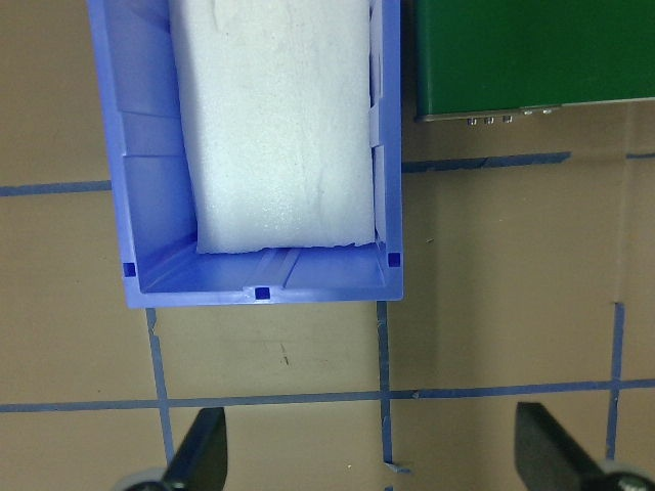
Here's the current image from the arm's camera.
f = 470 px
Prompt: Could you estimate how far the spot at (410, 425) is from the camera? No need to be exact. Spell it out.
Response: Twenty inches.

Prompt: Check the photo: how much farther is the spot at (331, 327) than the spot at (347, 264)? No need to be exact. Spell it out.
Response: Four inches.

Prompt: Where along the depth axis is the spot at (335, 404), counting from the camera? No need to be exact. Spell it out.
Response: Twenty inches.

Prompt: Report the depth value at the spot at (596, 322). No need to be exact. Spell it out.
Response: Nineteen inches.

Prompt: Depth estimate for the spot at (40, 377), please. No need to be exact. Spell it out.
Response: Twenty inches.

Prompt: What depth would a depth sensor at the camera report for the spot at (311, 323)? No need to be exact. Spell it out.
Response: Nineteen inches.

